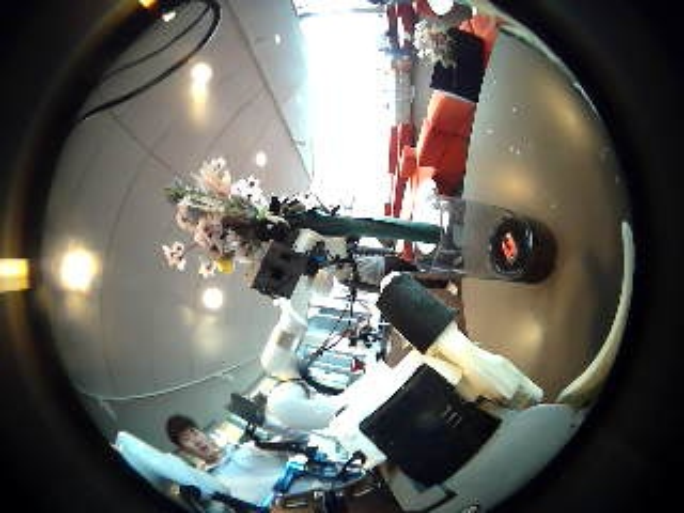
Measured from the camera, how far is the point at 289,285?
0.22m

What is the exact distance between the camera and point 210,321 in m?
1.64

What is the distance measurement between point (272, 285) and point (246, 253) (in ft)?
0.31

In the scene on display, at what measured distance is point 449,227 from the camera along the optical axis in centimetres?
17.2

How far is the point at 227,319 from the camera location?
1933 millimetres

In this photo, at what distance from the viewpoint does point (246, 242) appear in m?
0.26

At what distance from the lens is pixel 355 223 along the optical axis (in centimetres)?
22.9

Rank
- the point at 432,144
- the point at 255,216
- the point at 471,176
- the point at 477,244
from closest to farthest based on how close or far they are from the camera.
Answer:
the point at 477,244 → the point at 255,216 → the point at 471,176 → the point at 432,144

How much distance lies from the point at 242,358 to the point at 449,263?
10.513 feet

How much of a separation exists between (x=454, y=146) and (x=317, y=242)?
1.68 metres

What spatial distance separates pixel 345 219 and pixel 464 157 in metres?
1.75

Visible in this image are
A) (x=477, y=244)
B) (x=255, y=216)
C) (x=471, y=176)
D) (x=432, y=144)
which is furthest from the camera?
(x=432, y=144)

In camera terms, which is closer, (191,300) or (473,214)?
(473,214)

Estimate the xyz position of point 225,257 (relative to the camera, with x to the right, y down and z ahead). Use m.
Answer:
(-0.217, 0.010, 0.278)

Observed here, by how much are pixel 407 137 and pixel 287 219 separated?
15.993ft

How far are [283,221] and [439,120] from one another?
4.892ft

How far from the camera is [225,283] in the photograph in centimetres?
189.7

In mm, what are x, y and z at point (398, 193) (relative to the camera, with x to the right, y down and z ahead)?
(1658, -1584, 4011)

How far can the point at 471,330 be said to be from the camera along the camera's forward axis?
0.34 meters

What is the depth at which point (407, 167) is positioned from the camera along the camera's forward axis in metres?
2.21

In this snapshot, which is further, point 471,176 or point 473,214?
point 471,176

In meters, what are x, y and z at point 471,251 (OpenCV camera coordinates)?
(0.167, -0.002, 0.164)
